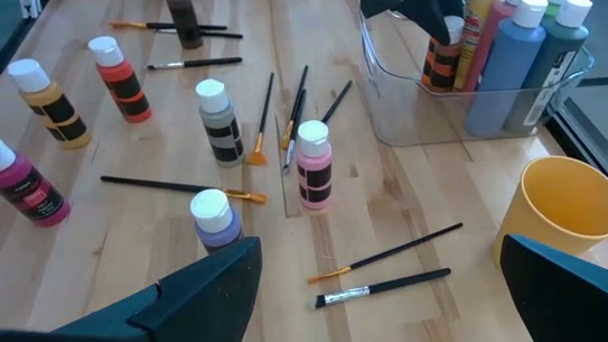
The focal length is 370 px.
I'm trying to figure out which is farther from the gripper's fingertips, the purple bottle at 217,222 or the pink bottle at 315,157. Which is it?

pink bottle

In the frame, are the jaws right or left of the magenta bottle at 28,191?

right

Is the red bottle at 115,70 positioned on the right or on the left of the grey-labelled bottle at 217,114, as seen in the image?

left

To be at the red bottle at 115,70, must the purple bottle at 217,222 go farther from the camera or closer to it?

farther

